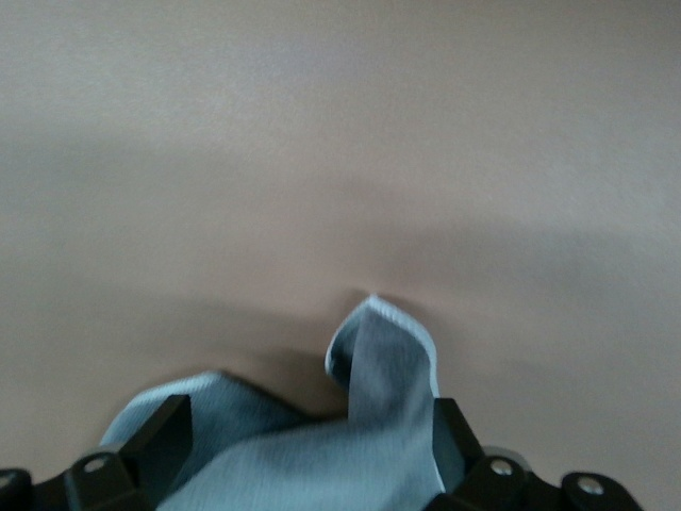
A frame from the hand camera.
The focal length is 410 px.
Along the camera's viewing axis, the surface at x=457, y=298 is twenty-one centimetres out.
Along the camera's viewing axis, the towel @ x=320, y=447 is eighteen centimetres out.
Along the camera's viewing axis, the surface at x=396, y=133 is twenty centimetres out.
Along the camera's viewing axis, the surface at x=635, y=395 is twenty-two centimetres out.
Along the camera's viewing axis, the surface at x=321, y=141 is twenty centimetres out.
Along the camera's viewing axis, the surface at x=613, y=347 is twenty-two centimetres out.
